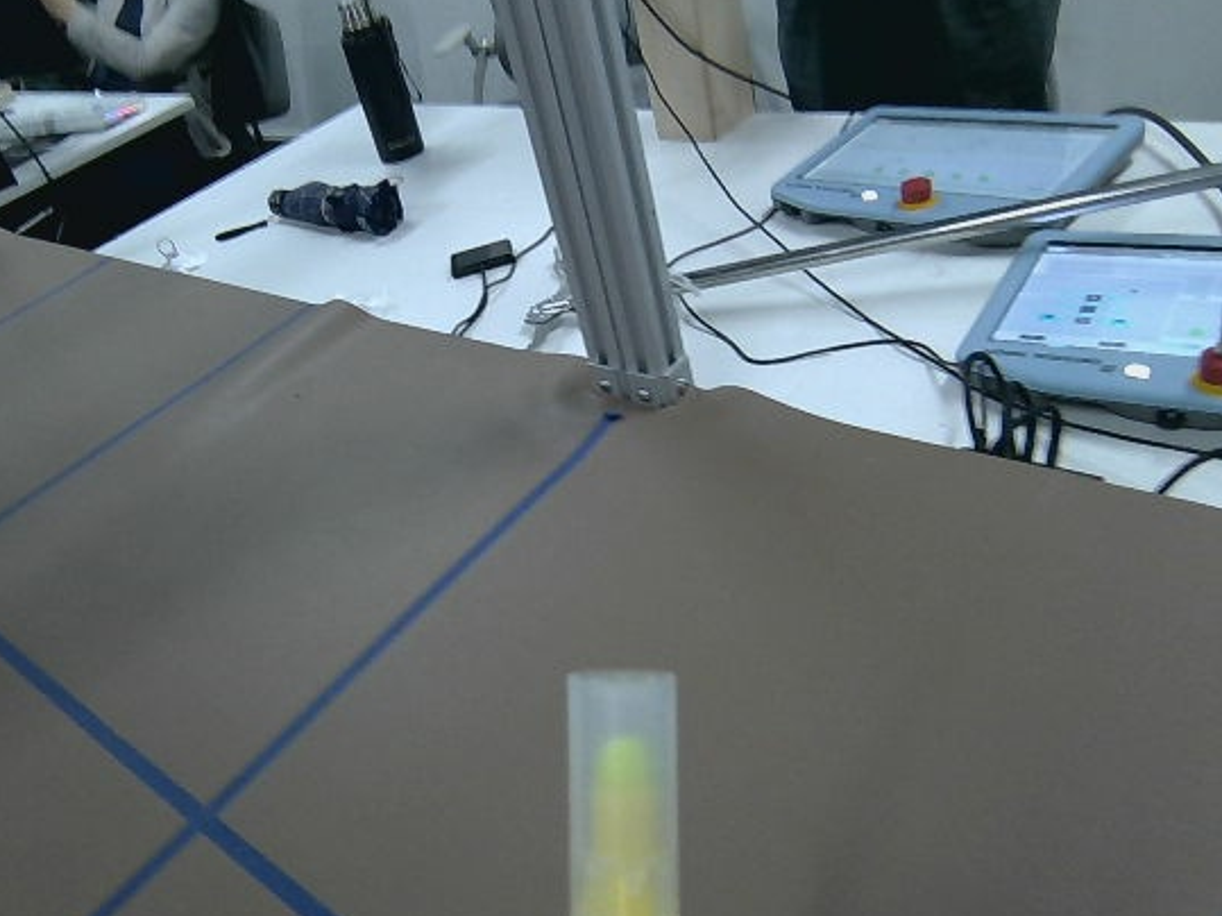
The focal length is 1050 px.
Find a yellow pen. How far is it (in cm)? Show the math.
Pixel: (622, 710)
Endpoints: (571, 855), (675, 854)
Apparent span = √((675 - 571)² + (855 - 854)²) = 104 px
Real span ≈ 1.7 cm
Depth = focal length × real span / apparent span = 1050 × 1.7 / 104 = 17.2 cm
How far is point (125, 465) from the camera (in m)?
0.902
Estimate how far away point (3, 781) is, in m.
0.623
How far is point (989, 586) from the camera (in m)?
0.535
